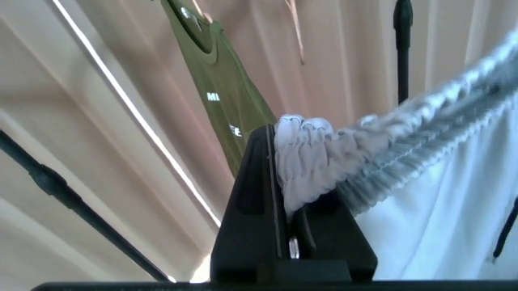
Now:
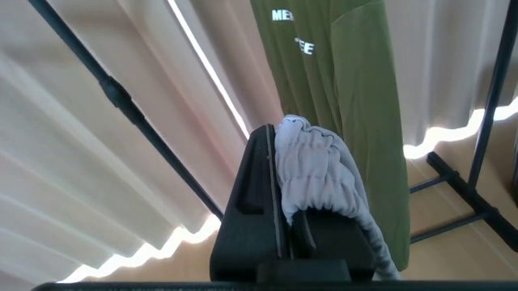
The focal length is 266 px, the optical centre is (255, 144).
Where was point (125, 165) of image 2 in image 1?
[62, 241]
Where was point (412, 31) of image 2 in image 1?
[338, 96]
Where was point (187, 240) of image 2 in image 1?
out of view
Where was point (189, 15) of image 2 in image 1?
[132, 93]
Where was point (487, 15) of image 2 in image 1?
[394, 82]
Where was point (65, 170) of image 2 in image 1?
out of view
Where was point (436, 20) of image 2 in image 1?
[356, 87]
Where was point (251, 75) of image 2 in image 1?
[197, 141]
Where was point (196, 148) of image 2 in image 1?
[144, 214]
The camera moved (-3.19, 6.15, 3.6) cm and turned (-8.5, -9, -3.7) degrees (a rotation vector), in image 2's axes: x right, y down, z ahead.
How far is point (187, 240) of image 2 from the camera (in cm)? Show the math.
In image 1: out of view, so can't triangulate
Estimated depth ≈ 119.4 cm
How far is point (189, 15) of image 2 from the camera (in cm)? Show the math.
In image 1: (132, 93)
Lens distortion: small
With the camera's turn undone = (132, 93) rotated by (8.5, 9, 3.7) degrees = (180, 48)
Disparity in y = 48 - 15 = 33 px
Pixels from centre = 48 - 144 = -96 px
Depth = (focal length * move down - pixels from centre * move ahead) / disparity = (266 * 6.15 - (-96) * 3.6) / 33 = (1635.9 - (-345.6)) / 33 = 1981.5 / 33 = 60.0 cm
